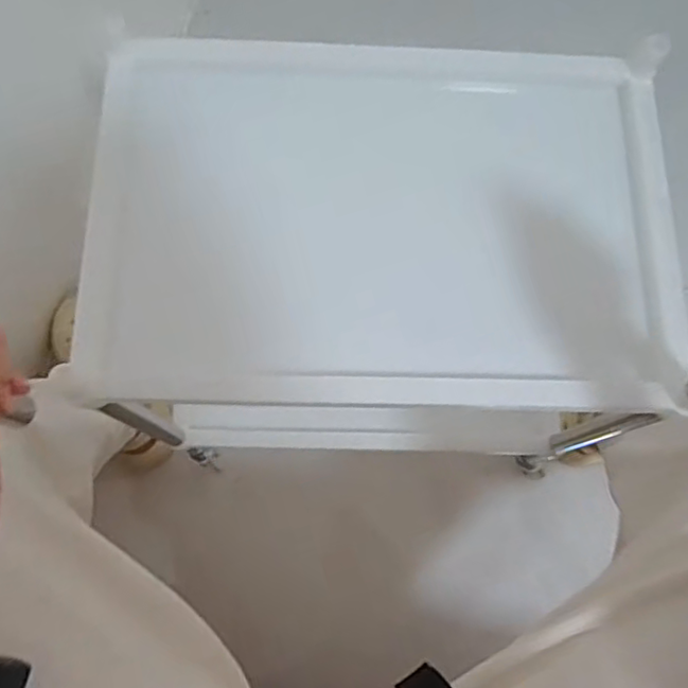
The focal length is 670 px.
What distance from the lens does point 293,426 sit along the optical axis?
2.545ft

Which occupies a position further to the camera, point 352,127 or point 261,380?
point 352,127

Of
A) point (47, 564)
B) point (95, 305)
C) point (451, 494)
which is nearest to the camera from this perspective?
point (47, 564)

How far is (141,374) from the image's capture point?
47.9cm

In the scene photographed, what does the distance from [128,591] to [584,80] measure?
534 millimetres

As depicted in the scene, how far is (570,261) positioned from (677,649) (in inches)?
11.13

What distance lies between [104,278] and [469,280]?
0.294m

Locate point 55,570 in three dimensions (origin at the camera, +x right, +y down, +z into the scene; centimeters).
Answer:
(-18.7, 14.6, 43.8)

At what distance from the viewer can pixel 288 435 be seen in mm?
778

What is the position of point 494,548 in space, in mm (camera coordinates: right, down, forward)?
(200, 270, 898)

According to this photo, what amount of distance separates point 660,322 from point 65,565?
0.452 metres

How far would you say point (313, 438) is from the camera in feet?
2.562

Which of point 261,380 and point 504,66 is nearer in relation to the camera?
point 261,380

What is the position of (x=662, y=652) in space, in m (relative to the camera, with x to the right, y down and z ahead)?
(0.194, 0.187, 0.416)

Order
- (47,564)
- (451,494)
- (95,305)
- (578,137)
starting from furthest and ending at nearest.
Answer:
(451,494) > (578,137) > (95,305) > (47,564)

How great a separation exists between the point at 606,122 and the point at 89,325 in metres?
0.441

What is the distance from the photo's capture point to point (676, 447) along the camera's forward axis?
23.91 inches

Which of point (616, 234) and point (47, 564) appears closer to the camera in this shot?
point (47, 564)

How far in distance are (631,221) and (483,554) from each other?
531 millimetres

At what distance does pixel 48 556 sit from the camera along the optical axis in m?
0.446

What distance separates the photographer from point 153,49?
1.749 feet

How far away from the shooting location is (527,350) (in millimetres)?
541

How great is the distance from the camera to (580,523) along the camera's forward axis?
852 millimetres
